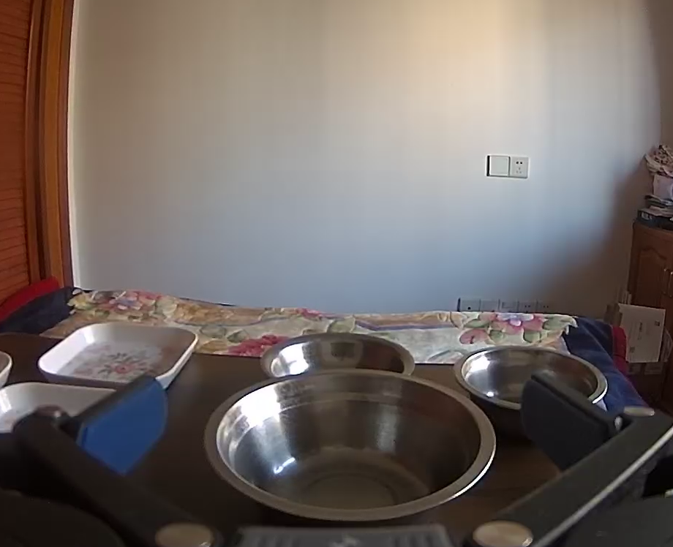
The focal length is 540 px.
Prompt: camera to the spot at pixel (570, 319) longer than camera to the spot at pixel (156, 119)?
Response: No

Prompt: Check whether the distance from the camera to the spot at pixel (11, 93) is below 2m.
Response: Yes

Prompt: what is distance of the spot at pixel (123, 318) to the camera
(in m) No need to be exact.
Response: 1.4m

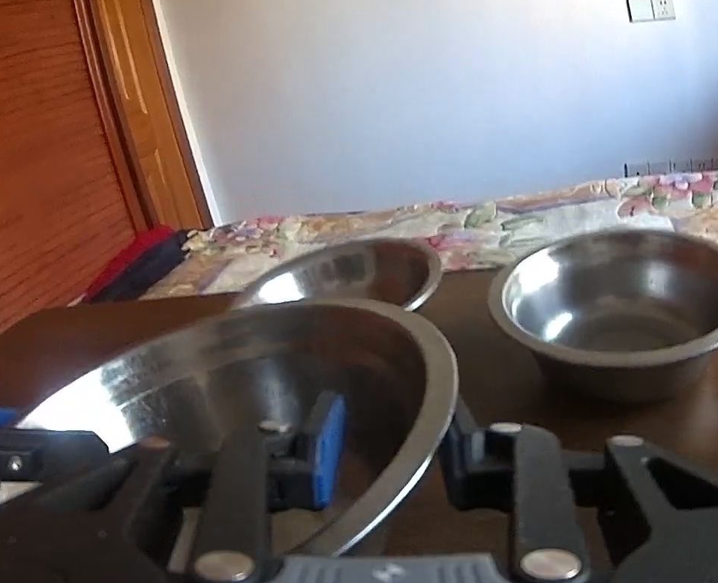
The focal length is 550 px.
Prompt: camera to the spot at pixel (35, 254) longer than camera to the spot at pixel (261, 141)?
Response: No

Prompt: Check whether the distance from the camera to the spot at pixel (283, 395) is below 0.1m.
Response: No

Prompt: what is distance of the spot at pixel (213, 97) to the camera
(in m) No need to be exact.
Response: 2.3m

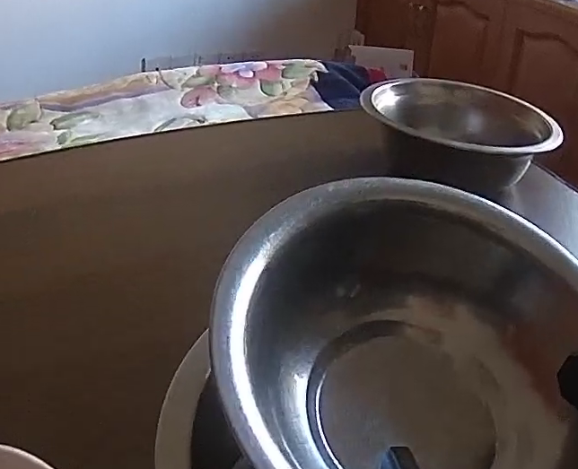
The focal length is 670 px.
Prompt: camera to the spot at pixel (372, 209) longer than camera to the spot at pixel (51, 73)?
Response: No

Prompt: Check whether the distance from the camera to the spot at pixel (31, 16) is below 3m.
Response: Yes

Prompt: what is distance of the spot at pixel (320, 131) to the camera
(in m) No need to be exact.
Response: 0.5m

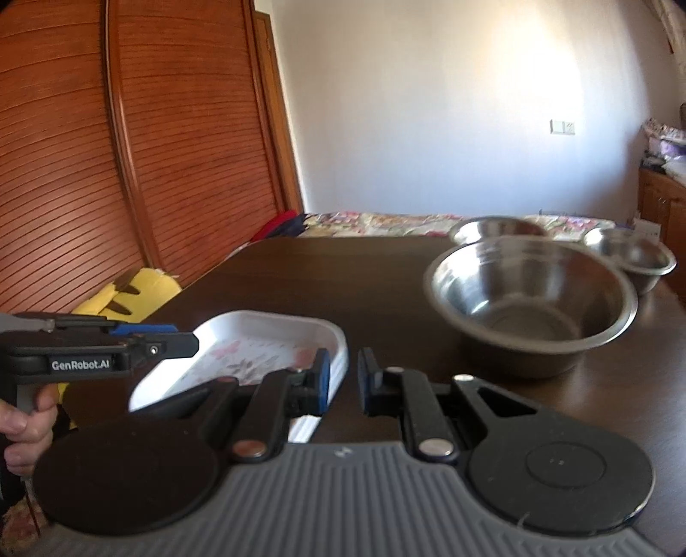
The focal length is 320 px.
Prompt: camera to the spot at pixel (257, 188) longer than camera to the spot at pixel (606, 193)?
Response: No

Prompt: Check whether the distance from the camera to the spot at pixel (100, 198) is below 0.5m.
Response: No

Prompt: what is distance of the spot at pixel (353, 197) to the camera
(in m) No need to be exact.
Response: 2.3m

